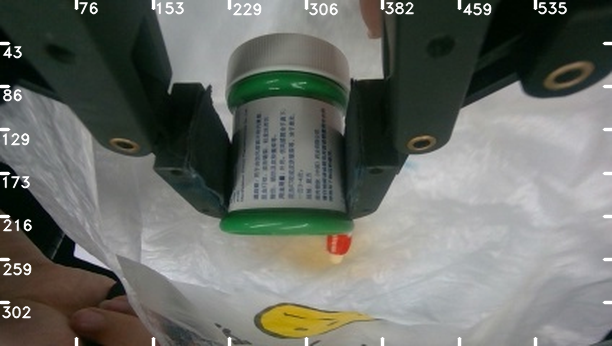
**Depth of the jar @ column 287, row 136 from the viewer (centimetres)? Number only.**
7.9

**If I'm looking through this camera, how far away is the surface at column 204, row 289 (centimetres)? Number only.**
37.8

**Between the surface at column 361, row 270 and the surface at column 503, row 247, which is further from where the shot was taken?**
surface at column 361, row 270

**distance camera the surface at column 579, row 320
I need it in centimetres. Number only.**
33.8

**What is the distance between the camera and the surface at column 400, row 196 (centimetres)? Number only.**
25.5

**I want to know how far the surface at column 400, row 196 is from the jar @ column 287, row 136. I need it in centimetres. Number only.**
19.7

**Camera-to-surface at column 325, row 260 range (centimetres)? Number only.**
32.2

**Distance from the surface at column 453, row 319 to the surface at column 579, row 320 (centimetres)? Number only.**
13.5

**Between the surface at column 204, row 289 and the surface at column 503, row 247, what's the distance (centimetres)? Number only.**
32.4

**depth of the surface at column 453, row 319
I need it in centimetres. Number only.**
33.8

